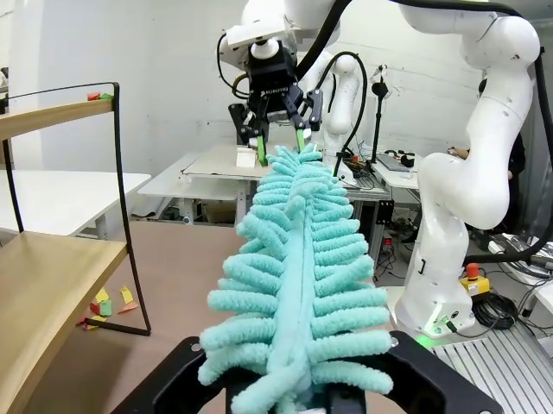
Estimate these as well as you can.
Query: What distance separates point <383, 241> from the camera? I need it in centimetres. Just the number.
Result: 246.5
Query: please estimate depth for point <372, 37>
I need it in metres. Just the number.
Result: 2.895
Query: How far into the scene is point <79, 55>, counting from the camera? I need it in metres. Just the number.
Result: 1.607
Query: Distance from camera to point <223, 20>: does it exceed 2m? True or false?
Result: true
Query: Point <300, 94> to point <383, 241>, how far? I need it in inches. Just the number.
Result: 88.1
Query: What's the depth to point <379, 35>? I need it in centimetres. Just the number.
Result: 288.6
